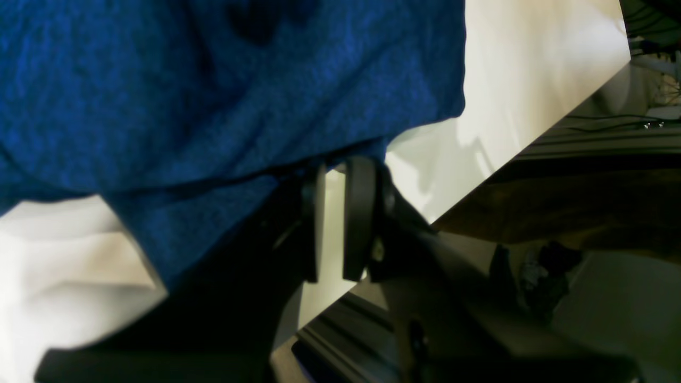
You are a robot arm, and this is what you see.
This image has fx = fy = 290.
[request] Range to the surface at (457, 177)? Tell me briefly.
[reply] About 214 mm.
[request] Range to the surface at (586, 86)? Tell me briefly.
[reply] About 348 mm.
[request] Range to the surface at (399, 161)? Tell me briefly.
[reply] About 179 mm.
[request] Range to the surface at (515, 103)? Tell me briefly.
[reply] About 252 mm.
[request] Range to the surface at (663, 171)? Tell me briefly.
[reply] About 639 mm.
[request] Range to the surface at (629, 247)? Tell me briefly.
[reply] About 671 mm.
[request] What's the camera's distance to the surface at (652, 213)? Answer in a sentence.
[reply] It's about 637 mm away.
[request] Between the surface at (629, 247) and the surface at (586, 86), how far is it? Tell me briefly.
[reply] 557 mm
